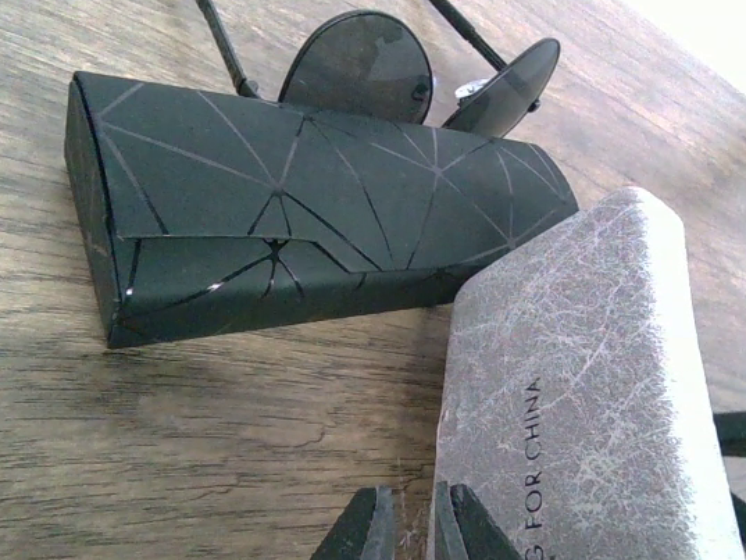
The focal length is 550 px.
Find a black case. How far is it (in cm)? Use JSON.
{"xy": [234, 214], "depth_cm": 11.8}
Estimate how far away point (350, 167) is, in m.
0.14
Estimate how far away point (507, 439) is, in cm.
12.0
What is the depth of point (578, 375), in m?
0.11
